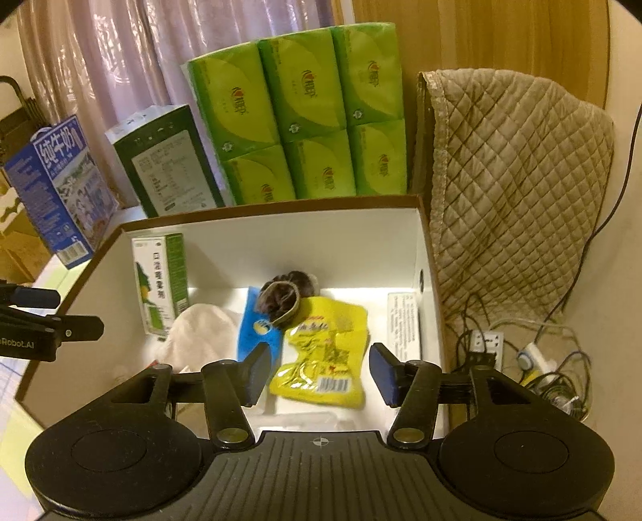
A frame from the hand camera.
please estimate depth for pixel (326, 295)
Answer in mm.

330 millimetres

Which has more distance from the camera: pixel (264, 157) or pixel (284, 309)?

Pixel (264, 157)

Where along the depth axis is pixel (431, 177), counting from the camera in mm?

441 millimetres

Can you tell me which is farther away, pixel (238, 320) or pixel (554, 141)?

Pixel (554, 141)

